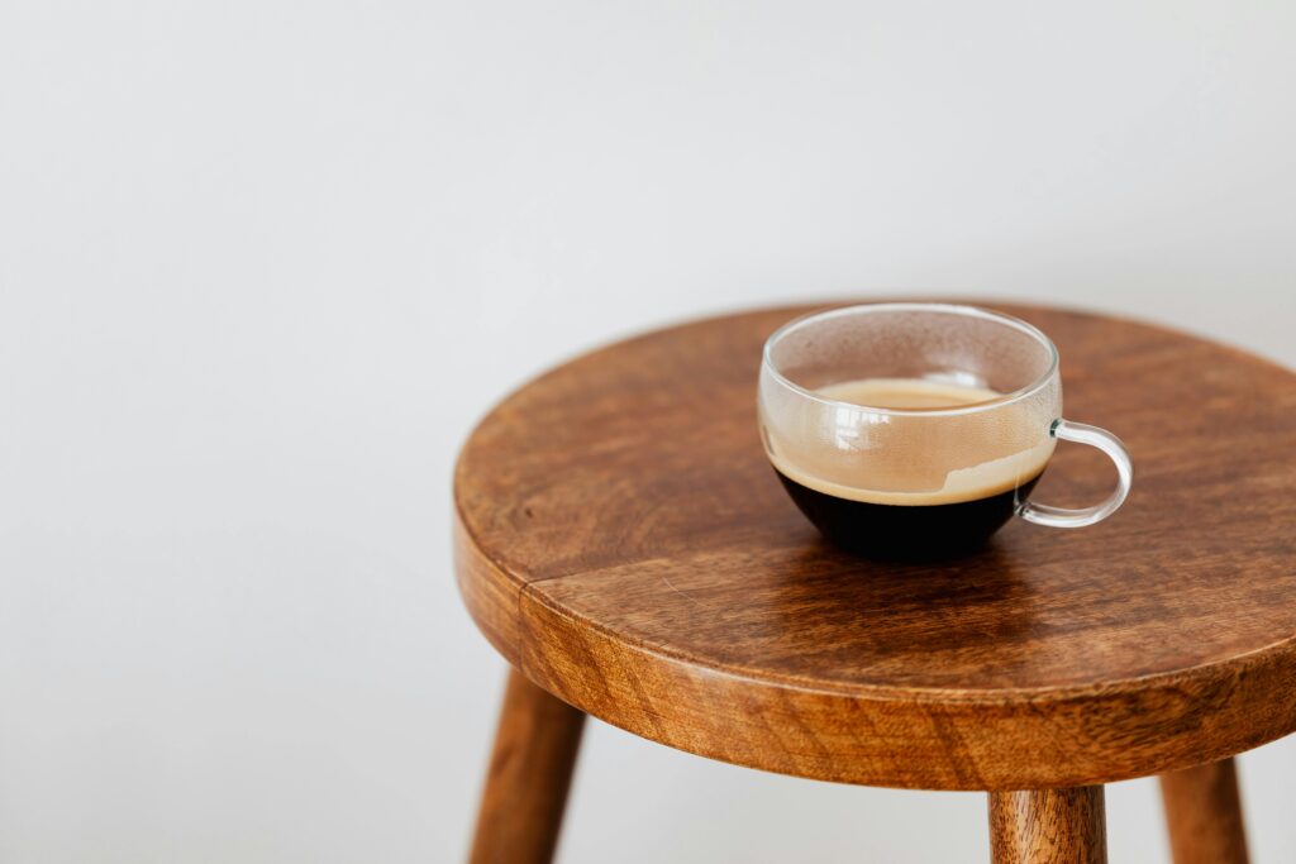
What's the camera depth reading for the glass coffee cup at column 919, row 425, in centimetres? About 63.9 cm.
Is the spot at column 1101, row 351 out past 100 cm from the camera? nope
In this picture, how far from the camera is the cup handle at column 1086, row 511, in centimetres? Approximately 66.5 cm.
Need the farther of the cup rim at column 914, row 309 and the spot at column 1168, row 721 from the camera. The cup rim at column 914, row 309 lies farther out.
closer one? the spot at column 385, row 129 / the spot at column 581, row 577 Closer: the spot at column 581, row 577
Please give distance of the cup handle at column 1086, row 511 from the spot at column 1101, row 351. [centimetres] About 17.8 cm.
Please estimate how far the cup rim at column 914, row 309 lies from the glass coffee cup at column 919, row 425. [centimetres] My estimate is 9.8 cm.
